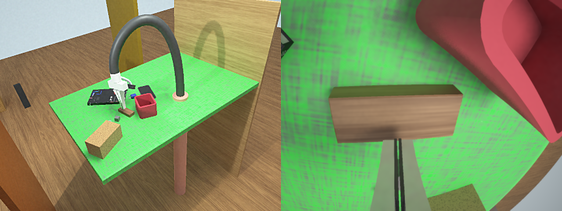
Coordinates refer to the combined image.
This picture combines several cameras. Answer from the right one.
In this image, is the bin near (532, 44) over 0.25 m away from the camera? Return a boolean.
false

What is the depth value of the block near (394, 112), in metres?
about 0.110 m

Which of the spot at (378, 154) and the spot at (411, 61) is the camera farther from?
the spot at (378, 154)

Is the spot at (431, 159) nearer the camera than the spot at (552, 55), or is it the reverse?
the spot at (552, 55)

